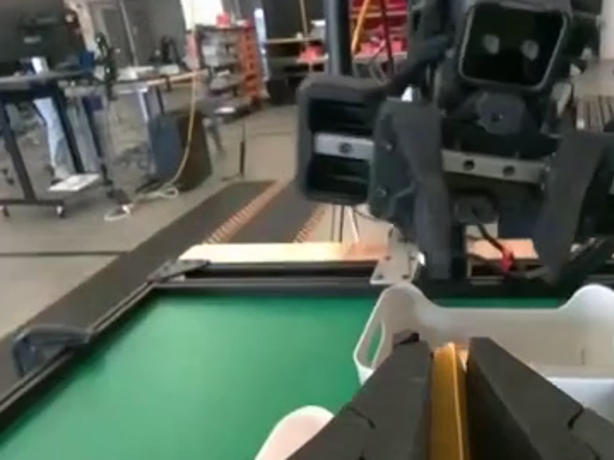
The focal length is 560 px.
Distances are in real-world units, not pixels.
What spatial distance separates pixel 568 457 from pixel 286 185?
4.302 metres

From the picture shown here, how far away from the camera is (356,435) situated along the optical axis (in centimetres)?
6.5

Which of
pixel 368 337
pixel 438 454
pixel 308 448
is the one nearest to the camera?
pixel 308 448

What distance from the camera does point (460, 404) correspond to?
0.299 ft

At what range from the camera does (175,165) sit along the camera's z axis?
4.847 metres

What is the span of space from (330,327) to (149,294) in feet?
0.869

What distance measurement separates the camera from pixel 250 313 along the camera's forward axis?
0.711 metres

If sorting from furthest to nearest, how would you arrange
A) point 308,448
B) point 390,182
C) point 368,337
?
point 368,337, point 390,182, point 308,448

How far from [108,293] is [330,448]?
124.23 inches

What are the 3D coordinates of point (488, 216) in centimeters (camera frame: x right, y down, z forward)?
(9.5, -0.7, 28.2)

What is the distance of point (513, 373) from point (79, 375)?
0.622m

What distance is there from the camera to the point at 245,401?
1.779 ft

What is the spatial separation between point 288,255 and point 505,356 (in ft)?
2.447

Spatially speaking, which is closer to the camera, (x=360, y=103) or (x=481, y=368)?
(x=481, y=368)

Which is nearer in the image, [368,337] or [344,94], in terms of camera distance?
[344,94]

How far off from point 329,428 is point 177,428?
0.492m

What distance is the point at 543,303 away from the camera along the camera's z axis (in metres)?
0.586

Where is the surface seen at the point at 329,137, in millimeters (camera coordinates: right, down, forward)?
(12, -47, 293)

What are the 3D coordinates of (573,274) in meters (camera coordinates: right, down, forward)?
(0.300, 0.049, 0.587)

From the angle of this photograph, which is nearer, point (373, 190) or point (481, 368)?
point (481, 368)

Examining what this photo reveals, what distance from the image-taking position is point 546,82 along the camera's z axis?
9.68 inches

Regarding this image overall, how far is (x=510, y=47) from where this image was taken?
24.0cm

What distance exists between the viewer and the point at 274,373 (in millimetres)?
578
